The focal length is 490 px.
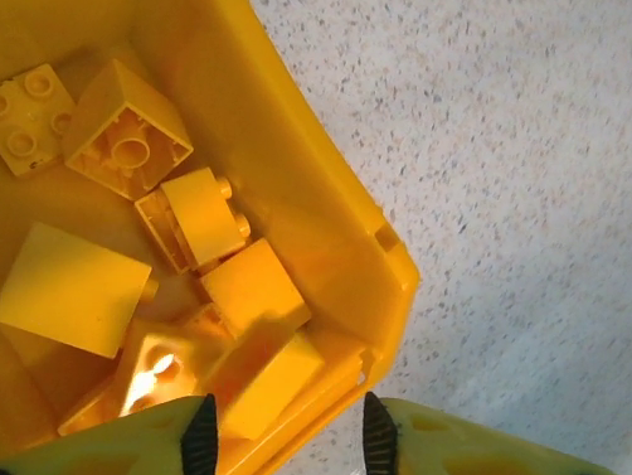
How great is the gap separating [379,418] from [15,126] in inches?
6.19

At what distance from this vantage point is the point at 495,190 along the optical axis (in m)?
0.274

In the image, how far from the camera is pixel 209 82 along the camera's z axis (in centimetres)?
16.1

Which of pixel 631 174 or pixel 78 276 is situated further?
pixel 631 174

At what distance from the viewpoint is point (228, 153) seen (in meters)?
0.178

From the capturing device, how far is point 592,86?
0.319 metres

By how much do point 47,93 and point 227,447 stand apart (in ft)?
0.448

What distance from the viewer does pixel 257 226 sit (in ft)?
0.634

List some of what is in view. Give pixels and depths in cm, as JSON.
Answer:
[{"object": "open yellow plastic bin", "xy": [297, 192], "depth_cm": 15.7}]

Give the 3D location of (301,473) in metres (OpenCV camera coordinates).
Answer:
(-0.006, 0.101, 0.208)

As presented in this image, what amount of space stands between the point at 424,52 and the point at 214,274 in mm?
168

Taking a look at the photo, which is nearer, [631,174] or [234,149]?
[234,149]

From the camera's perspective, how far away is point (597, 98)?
1.049 feet

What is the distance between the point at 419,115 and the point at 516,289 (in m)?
0.108

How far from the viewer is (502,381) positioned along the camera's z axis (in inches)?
10.29

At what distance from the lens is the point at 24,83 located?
0.544ft

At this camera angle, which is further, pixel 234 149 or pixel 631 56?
pixel 631 56

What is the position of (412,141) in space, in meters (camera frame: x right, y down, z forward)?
(0.049, -0.049, 0.254)
